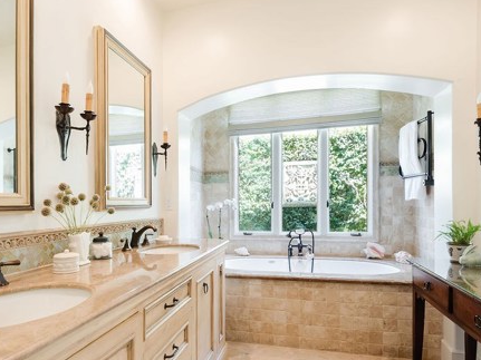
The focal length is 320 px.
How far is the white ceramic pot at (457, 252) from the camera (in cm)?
202.0
